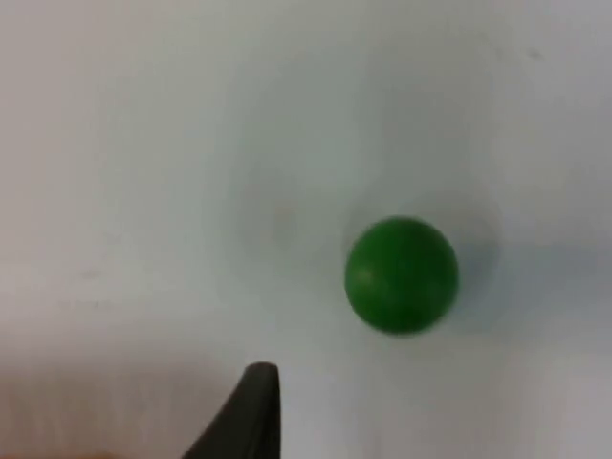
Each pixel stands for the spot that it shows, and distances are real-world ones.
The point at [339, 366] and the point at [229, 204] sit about 8.4 centimetres from each other.
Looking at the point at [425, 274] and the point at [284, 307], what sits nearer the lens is the point at [425, 274].
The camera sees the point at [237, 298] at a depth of 24.8 centimetres.
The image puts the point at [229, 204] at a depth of 25.3 centimetres.
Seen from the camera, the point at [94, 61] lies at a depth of 26.4 centimetres.
